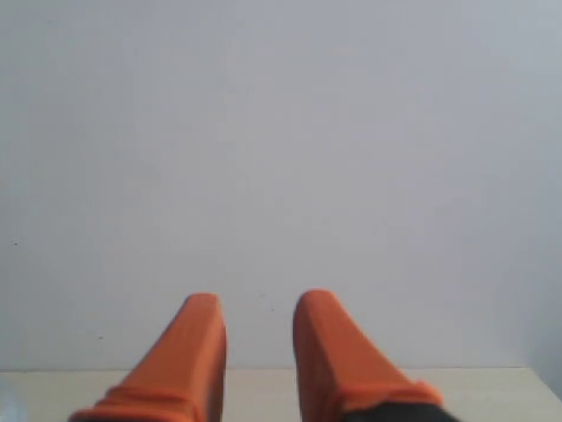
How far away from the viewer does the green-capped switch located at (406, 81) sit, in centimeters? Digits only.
not in the image
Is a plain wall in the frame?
yes
